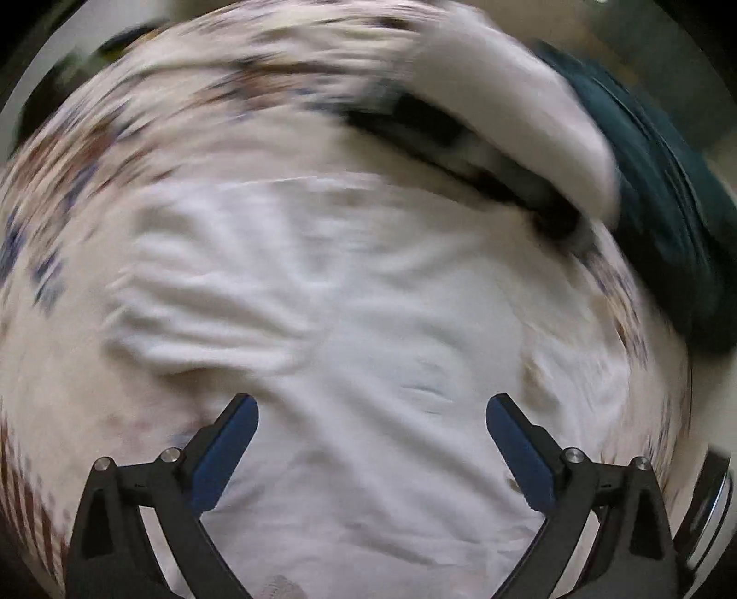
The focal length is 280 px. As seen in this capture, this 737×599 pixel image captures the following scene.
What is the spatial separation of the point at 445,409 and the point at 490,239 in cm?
17.4

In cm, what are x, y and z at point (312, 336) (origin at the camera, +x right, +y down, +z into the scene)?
(-4.2, 2.0, 18.9)

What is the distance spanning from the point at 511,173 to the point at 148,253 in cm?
33.1

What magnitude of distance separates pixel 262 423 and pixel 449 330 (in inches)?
6.17

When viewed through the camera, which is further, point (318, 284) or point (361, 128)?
point (361, 128)

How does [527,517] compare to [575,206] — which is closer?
[527,517]

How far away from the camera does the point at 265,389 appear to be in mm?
168

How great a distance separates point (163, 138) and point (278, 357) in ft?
0.848

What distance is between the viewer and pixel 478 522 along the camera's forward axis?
0.163m

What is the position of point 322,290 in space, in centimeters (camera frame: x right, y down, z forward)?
(-3.8, -1.2, 20.1)

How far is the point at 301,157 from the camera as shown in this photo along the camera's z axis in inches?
9.09

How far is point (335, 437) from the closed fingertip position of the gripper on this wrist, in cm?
6.9

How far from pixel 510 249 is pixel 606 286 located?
0.702ft

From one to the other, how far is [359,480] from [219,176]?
26.2 centimetres

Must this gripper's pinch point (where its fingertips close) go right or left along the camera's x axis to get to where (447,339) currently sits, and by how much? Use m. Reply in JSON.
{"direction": "right", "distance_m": 0.058}

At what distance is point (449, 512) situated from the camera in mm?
160

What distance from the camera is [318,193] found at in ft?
0.738

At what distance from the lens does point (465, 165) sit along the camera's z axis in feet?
0.827

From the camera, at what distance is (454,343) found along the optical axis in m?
0.222

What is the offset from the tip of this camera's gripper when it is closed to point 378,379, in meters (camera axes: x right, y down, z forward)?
(0.003, 0.016, 0.062)

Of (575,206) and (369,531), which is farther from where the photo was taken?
(575,206)

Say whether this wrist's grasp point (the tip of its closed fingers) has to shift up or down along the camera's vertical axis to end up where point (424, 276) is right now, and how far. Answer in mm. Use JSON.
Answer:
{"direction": "up", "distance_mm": 59}

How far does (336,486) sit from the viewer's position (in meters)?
0.157

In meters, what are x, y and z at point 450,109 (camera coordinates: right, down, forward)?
(0.067, -0.174, 0.200)

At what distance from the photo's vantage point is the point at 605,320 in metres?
0.297
